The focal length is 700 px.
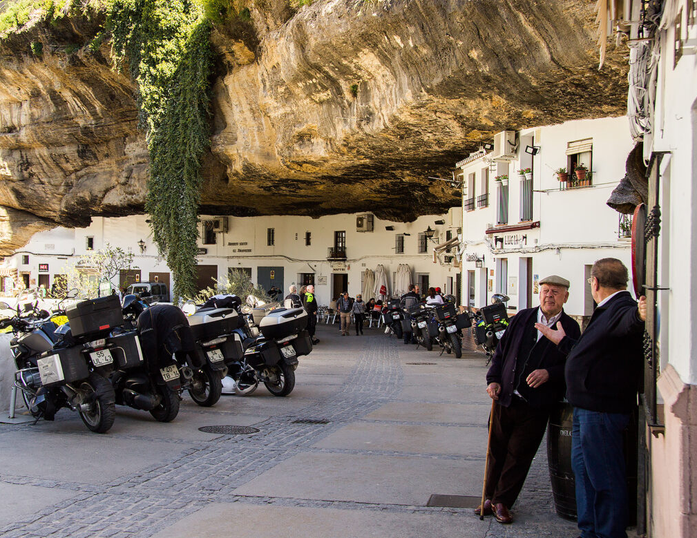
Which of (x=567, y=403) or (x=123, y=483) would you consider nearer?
(x=567, y=403)

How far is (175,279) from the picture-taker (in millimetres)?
25726

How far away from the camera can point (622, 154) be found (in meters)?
15.0

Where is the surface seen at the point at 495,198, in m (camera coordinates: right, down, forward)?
(4.10, -1.96, 19.66)

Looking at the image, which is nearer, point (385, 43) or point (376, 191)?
point (385, 43)

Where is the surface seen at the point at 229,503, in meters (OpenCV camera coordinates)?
(-0.90, 1.78, 5.34)

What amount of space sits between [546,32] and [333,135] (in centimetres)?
803

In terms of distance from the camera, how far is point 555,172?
16.3 metres

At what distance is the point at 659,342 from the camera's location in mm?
3759

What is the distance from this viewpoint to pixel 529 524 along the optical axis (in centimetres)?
490

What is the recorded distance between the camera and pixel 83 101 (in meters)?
28.8

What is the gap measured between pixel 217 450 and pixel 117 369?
2062 millimetres

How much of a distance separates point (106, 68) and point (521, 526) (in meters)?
25.8

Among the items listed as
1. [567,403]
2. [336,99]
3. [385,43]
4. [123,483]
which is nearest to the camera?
[567,403]

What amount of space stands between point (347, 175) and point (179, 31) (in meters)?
7.40

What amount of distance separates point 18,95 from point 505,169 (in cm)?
2226

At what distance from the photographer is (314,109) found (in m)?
19.8

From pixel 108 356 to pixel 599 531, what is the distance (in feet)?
19.2

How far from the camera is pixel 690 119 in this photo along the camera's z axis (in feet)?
9.24

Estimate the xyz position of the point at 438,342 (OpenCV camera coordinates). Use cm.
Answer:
(250, 202, 1944)

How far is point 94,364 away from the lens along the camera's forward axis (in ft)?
26.2

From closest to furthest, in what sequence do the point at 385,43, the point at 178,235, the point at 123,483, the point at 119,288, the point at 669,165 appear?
1. the point at 669,165
2. the point at 123,483
3. the point at 385,43
4. the point at 178,235
5. the point at 119,288

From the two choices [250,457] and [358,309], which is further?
[358,309]
